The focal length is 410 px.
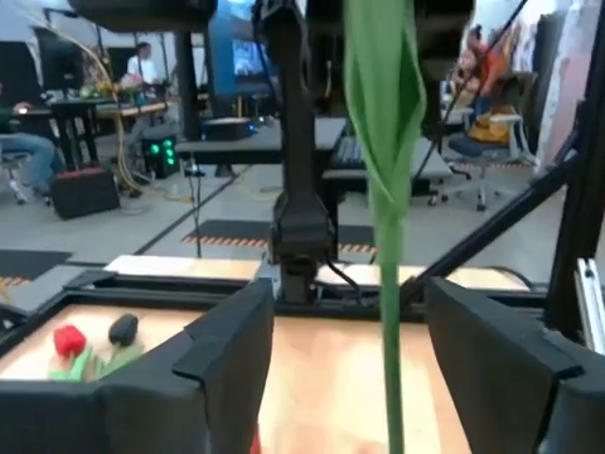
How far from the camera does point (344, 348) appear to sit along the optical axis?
0.518 meters

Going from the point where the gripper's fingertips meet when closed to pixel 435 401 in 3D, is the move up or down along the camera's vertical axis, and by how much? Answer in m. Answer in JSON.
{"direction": "down", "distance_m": 0.166}

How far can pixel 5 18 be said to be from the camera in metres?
4.424

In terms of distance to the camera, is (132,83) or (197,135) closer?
(197,135)

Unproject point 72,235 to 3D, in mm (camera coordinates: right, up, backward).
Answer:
(-1856, -66, -3324)

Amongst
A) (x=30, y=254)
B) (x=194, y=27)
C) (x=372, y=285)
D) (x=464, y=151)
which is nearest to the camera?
(x=194, y=27)

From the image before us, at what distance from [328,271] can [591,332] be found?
14.09 inches

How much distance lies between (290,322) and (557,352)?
533 mm

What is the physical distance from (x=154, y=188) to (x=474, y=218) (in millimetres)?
3299

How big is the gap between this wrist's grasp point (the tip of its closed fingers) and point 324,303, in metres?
0.492

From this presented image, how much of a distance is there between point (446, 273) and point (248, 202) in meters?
3.418

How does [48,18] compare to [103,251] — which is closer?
[103,251]

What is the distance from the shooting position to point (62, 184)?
3.600 metres

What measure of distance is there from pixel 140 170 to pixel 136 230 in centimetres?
160.5

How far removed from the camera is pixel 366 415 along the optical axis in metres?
0.415

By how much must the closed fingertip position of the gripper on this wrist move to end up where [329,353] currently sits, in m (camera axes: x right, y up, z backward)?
(0.022, -0.139, -0.403)

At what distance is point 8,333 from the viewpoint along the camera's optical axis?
551mm

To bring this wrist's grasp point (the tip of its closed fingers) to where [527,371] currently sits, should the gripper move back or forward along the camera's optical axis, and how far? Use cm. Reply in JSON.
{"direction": "back", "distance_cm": 4.6}

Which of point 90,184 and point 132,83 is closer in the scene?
point 90,184

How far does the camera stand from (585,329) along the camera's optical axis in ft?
1.547

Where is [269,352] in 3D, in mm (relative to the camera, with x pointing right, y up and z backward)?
(-8, -30, -98)

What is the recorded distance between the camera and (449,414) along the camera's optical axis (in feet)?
1.349

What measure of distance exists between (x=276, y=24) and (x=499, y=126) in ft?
11.579

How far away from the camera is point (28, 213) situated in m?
3.870

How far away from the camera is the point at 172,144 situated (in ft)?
15.931

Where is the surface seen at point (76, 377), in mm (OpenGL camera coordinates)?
(-264, -176, -477)

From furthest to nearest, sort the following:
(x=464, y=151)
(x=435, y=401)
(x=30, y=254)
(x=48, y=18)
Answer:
(x=48, y=18), (x=464, y=151), (x=30, y=254), (x=435, y=401)
